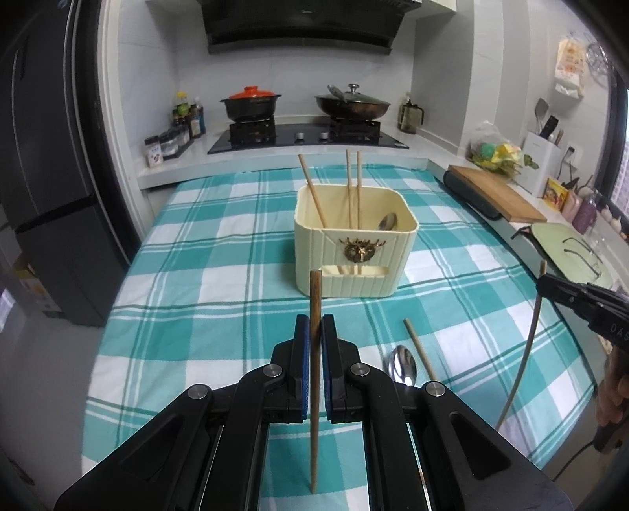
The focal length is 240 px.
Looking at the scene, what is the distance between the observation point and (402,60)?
0.912m

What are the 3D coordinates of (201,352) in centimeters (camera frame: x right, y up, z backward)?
(-14.5, -12.1, -27.7)

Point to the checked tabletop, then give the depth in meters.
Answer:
(197,275), 0.378 meters

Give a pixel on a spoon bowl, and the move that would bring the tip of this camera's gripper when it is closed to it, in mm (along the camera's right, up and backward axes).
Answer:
(388, 222), offset (125, 96, -251)

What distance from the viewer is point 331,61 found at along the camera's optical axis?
91.0 cm

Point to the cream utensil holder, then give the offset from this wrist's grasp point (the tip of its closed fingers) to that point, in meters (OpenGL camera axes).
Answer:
(354, 260), offset (0.053, 0.035, -0.170)

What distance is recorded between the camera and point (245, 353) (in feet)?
0.929

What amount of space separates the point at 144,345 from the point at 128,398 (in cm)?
8.6

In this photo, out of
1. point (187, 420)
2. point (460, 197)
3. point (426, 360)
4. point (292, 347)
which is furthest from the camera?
point (460, 197)

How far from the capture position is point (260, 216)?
517mm

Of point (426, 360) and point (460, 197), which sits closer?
point (426, 360)

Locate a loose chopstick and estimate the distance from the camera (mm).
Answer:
[420,350], 285 mm

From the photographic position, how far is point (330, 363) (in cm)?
8.1

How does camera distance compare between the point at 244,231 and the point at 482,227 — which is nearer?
the point at 244,231

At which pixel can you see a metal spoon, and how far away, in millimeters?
(402,364), 252 millimeters

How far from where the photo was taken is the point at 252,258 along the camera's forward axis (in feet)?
1.366

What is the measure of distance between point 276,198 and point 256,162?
19.5 centimetres

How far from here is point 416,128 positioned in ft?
3.494

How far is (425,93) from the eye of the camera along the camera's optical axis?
92.4 cm

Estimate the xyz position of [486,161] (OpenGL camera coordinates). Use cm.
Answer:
(68.2, 38.7, -71.6)

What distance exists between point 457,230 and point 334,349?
0.544 meters

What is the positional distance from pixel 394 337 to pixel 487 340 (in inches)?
6.26

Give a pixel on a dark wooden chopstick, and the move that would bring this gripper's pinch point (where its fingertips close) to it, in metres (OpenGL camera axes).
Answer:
[315, 374], offset (0.002, -0.023, 0.016)
